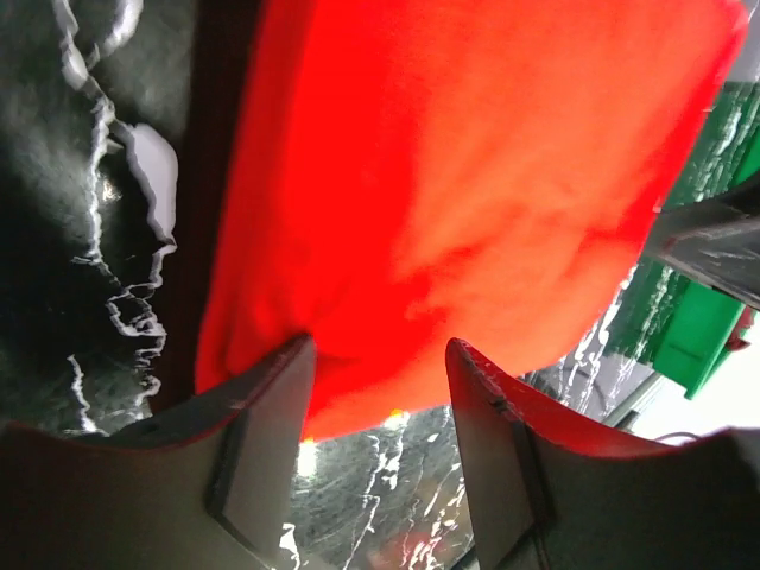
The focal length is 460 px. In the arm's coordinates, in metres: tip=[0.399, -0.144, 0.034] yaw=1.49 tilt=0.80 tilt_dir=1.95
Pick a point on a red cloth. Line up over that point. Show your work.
Red cloth: pixel (455, 166)
Where the gripper would land: (355, 334)
Error right in the image ≈ 0.041 m
Error up in the image ≈ 0.050 m
Image right, in the arm's axes = (cos(yaw), sin(yaw)) = (cos(1.49), sin(1.49)) = (0.081, 0.997)
Image up, in the arm's axes = (-sin(yaw), cos(yaw)) = (-0.997, 0.081)
Move = error right × image right + error up × image up = 0.041 × (0.081, 0.997) + 0.050 × (-0.997, 0.081) = (-0.047, 0.045) m
New position = tip + move = (0.399, -0.144) + (-0.047, 0.045) = (0.352, -0.099) m
Distance to move = √((-0.047)² + 0.045²) = 0.065 m
Already lined up (within 0.02 m)? 0.065 ≥ 0.02, so no
